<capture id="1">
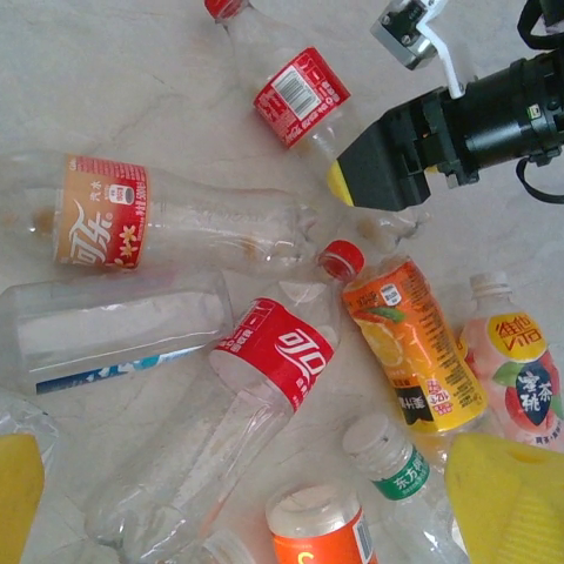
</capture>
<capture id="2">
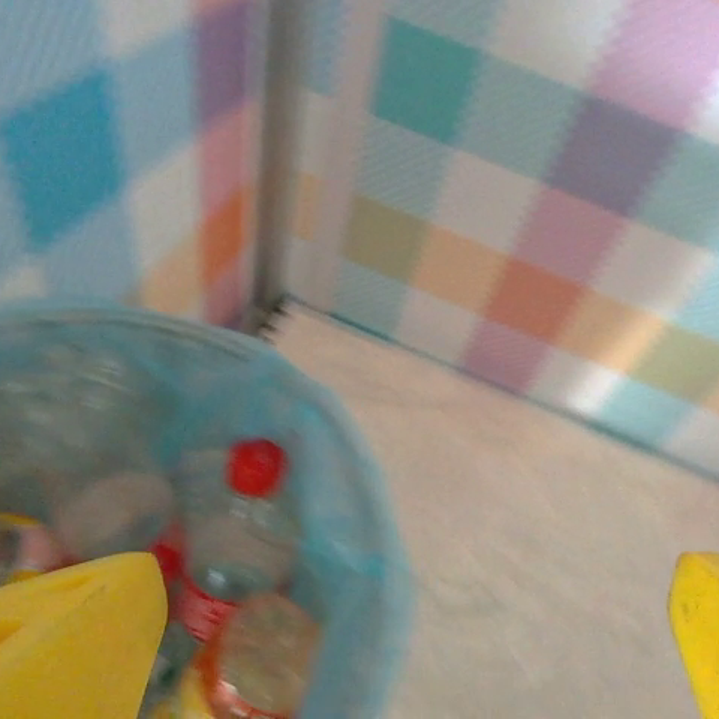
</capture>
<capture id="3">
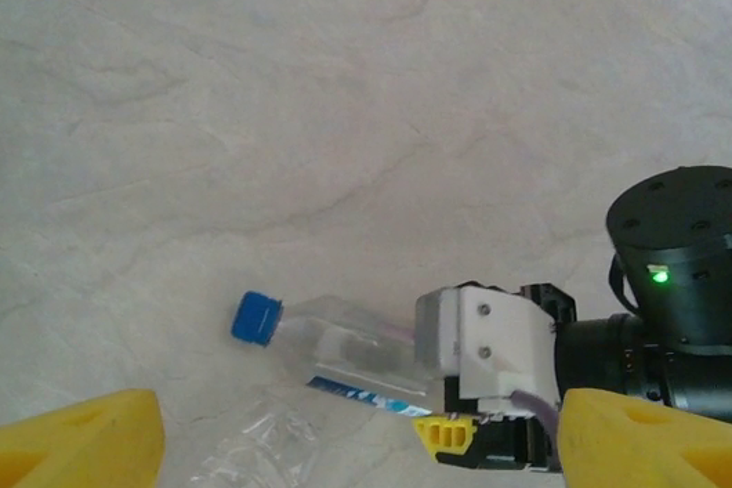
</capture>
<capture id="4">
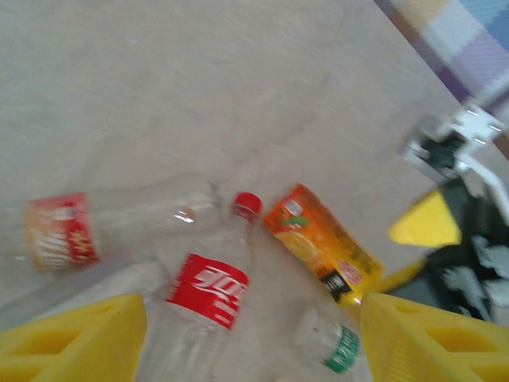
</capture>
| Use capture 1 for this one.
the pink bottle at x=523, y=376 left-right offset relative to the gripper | 22.3 centimetres to the right |
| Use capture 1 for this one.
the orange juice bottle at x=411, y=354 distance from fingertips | 26.4 centimetres |
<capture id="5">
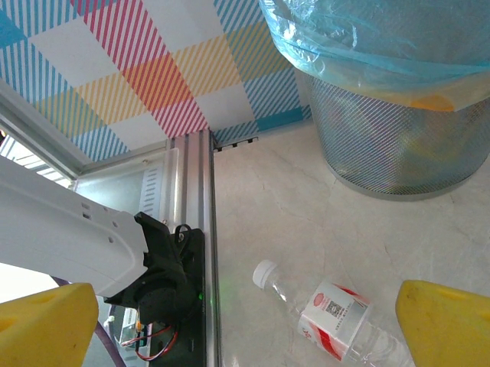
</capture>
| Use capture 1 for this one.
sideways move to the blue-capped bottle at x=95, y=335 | 7.3 centimetres to the left |
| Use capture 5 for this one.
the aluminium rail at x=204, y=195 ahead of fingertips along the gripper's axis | 36.0 centimetres |
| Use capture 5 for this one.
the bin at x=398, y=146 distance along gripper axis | 21.7 centimetres |
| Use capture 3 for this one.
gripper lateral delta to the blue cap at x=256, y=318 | 6.1 centimetres to the left |
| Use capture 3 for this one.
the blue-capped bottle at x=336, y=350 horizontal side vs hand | left |
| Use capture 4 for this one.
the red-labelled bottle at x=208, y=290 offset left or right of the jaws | 3.3 centimetres to the left |
